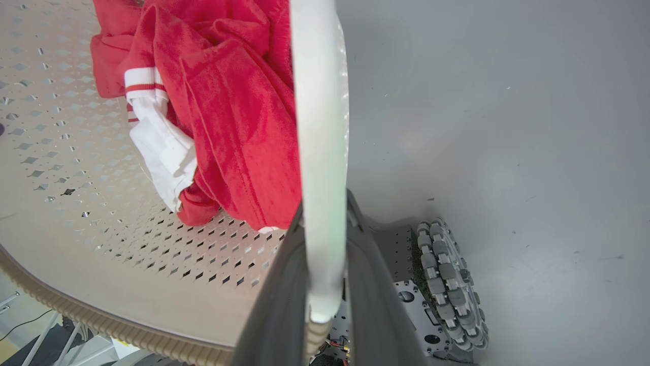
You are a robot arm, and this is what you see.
Report the depth value at the point at (531, 17). Reply in plain English.

The point at (531, 17) is at a depth of 31.2 cm.

If you measured from the camera, how much farther would the point at (559, 279) be than the point at (356, 39)? Reply in plain English.

The front-to-back separation from the point at (356, 39) back to the point at (559, 279) is 5.9 cm.

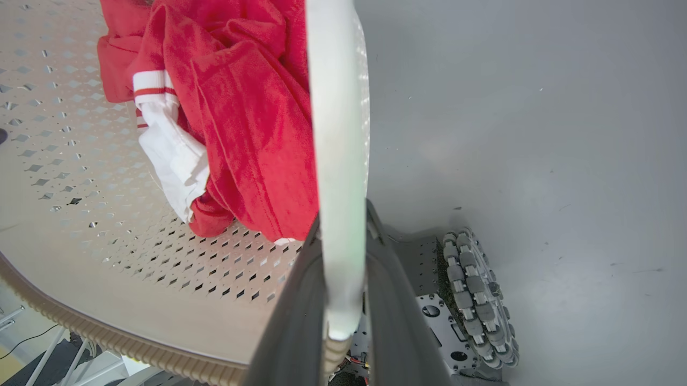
Report the depth value at the point at (434, 87). Reply in plain English.

The point at (434, 87) is at a depth of 38.2 cm.

